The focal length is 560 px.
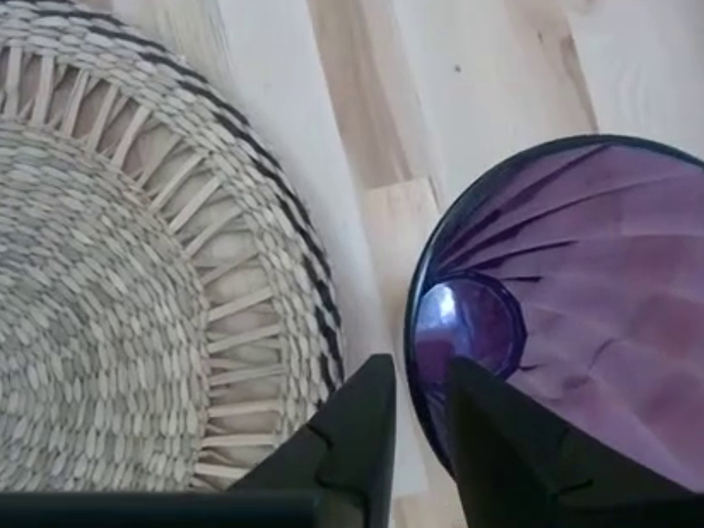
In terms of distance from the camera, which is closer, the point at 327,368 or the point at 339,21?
the point at 327,368

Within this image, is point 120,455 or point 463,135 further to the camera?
point 463,135

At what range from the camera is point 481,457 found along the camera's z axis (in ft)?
0.261

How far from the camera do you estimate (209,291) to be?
0.267m

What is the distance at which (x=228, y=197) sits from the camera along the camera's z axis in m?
0.273

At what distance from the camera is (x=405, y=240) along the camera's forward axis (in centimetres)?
27.5

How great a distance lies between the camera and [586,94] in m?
0.287

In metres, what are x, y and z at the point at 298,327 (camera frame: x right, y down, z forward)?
(-0.026, 0.030, 0.264)

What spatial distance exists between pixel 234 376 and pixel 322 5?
0.193 meters

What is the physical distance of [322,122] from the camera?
28.2 centimetres

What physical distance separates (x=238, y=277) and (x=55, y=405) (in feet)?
0.339

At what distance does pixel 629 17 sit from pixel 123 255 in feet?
0.946

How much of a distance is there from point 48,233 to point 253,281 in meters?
0.100

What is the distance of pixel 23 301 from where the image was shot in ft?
0.861

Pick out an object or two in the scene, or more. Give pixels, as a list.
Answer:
- purple glass cup (624, 315)

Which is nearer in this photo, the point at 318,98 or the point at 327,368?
the point at 327,368

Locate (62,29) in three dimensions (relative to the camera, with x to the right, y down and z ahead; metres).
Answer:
(-0.144, -0.116, 0.280)

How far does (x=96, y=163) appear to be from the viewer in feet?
0.892
